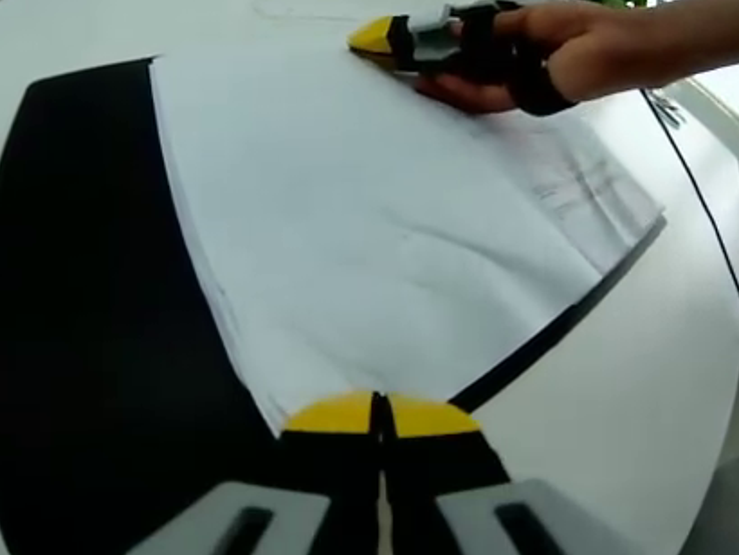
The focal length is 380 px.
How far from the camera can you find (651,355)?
17.8 cm

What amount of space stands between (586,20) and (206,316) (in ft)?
0.852

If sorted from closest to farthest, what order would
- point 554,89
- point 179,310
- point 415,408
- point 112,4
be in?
point 415,408, point 179,310, point 554,89, point 112,4

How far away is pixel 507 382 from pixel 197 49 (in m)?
0.332

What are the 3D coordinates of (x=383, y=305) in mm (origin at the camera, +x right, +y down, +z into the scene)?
(5, 11, 152)

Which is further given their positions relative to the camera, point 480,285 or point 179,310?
point 480,285

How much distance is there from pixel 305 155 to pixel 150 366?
0.445 feet

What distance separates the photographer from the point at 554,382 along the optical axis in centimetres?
15.4

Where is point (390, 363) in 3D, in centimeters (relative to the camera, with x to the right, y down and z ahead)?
(0.7, 3.2, 13.8)

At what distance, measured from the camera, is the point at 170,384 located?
0.375 feet

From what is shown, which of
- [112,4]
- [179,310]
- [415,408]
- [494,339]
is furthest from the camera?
[112,4]

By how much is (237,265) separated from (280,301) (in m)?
0.024

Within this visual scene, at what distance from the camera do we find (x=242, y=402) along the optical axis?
0.119m

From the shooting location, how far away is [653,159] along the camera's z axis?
0.410 m

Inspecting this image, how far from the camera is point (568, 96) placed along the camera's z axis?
0.647 ft

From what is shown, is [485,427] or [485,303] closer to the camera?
[485,427]

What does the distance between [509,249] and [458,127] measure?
11.8cm

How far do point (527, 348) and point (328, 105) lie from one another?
7.61 inches

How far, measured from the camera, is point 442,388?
0.137 m

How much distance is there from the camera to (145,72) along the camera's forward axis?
0.724ft

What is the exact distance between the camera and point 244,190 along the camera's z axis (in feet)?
0.567

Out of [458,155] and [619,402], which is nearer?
[619,402]

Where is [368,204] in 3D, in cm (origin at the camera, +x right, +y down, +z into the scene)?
(0.0, -3.6, 18.5)
